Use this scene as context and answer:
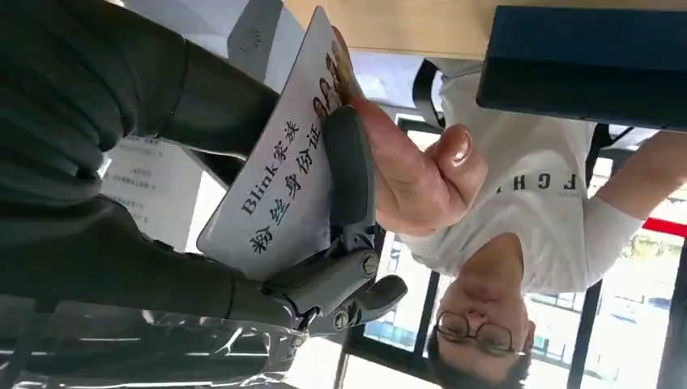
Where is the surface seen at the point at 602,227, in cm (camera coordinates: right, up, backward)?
(50.1, -5.9, -67.3)

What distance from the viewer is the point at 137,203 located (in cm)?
307.1

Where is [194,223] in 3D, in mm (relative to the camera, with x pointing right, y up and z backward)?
(-1259, -220, -2936)

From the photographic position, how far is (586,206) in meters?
0.703

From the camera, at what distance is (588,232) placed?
0.693m

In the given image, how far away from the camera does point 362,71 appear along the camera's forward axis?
262.6cm

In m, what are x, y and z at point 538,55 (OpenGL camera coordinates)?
(0.215, 0.157, -0.385)

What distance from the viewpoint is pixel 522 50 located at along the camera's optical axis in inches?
15.31

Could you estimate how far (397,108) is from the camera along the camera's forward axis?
3.265 meters

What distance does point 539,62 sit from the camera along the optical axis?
1.268 feet

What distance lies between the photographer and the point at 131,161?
10.094 ft

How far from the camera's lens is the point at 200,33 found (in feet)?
8.397
